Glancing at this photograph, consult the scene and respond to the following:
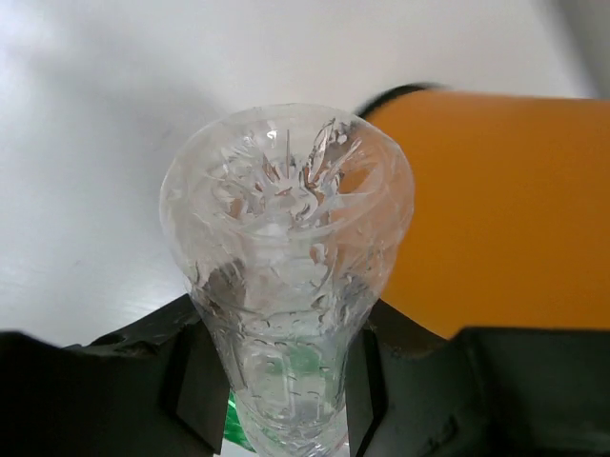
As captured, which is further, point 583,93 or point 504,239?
point 583,93

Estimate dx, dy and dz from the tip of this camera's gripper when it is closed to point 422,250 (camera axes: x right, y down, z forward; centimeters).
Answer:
(7.0, -0.6, 5.5)

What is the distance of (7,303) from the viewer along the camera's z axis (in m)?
0.248

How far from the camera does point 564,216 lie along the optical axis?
16.2 cm

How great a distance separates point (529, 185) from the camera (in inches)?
6.98

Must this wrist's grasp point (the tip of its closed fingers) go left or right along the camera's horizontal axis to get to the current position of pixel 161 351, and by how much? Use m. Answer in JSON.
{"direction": "left", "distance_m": 0.019}

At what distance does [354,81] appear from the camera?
0.344 m

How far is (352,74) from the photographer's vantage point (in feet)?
1.118

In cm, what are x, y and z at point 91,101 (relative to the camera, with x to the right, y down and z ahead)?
(-13.8, -8.5, 24.1)

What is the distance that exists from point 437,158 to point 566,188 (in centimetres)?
7.9

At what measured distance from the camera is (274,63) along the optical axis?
0.299m

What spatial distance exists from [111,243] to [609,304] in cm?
29.2

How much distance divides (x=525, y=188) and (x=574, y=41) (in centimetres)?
45.2

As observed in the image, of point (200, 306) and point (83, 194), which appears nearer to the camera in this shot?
point (200, 306)

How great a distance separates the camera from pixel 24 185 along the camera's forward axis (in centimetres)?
23.4

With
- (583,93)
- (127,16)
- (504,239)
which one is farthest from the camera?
(583,93)

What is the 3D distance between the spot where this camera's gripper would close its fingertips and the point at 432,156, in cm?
13.7

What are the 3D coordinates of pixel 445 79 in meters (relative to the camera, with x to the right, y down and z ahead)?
(0.153, -0.167, 0.406)

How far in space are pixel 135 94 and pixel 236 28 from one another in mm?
89

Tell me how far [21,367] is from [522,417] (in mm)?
48

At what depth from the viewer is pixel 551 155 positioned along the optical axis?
0.180 meters

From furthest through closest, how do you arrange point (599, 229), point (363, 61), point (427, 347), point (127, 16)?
point (363, 61) → point (127, 16) → point (599, 229) → point (427, 347)

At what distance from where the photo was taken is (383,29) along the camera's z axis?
343 millimetres

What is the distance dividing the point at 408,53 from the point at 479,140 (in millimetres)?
195

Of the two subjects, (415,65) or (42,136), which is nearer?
(42,136)

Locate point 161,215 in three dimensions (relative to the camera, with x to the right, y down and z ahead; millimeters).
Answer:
(-107, -12, 279)

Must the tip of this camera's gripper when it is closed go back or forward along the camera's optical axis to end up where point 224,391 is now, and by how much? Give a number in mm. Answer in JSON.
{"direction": "back", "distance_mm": 31}
